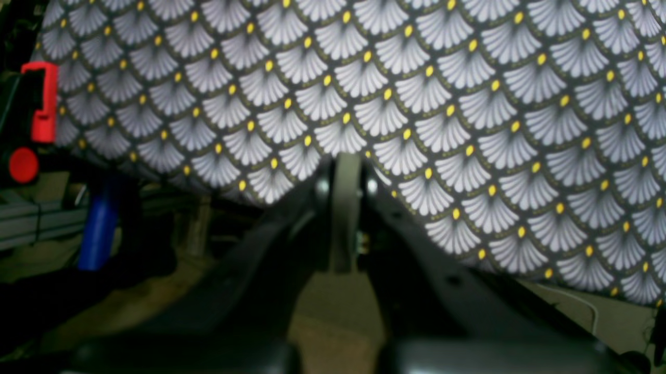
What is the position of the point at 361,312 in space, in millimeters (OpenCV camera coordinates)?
(87, 468, 1075)

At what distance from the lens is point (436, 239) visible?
0.175 meters

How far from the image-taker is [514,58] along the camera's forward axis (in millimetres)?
165

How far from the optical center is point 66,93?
0.654ft

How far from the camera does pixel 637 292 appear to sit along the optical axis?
0.163 metres

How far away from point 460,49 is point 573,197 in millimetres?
110

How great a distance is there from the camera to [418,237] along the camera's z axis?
76 mm

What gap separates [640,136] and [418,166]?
0.412 ft

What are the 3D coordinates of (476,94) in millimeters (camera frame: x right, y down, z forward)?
(83, -57, 169)

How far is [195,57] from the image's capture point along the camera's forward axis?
18.6 centimetres

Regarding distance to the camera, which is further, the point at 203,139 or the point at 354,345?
the point at 354,345

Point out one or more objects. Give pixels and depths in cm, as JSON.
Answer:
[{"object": "red clamp", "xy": [48, 101], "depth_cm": 19.8}]

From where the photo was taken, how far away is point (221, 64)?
0.605 feet

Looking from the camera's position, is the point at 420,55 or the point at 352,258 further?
the point at 420,55

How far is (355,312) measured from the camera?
3.531 feet

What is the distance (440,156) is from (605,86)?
100mm

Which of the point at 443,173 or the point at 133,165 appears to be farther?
the point at 133,165

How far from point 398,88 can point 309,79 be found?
0.056m
